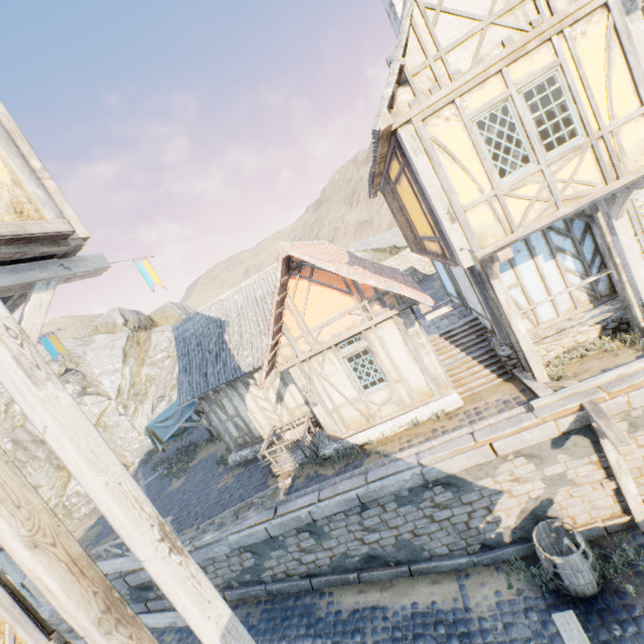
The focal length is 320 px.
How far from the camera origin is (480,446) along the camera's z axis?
7.55 metres

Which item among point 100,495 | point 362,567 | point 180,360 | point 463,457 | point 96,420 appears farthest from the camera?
point 96,420

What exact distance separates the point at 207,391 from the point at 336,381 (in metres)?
5.86

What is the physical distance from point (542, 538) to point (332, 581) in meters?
5.59

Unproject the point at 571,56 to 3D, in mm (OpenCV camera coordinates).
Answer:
(4302, -4580, 5562)

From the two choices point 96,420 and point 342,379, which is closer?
point 342,379

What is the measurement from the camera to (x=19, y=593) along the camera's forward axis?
2385 mm

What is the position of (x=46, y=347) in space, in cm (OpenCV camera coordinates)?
(-470, 44, 550)

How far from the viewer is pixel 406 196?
8703 millimetres

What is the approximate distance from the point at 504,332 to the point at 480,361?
1554 millimetres

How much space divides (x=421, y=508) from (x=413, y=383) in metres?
3.21

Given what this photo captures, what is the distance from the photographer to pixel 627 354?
7.75m

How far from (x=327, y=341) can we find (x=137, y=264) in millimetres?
5750

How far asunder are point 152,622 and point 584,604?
839 centimetres

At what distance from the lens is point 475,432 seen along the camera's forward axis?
25.7 ft

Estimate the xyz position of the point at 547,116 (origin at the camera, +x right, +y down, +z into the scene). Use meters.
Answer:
(4.09, -3.72, 5.82)

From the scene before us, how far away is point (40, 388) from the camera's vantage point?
281 centimetres

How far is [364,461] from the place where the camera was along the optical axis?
9289 millimetres

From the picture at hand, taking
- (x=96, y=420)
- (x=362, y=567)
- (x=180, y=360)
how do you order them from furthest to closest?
(x=96, y=420)
(x=180, y=360)
(x=362, y=567)

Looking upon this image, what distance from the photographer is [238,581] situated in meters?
9.74

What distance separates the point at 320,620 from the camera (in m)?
8.41

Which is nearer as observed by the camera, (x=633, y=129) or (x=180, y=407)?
(x=633, y=129)
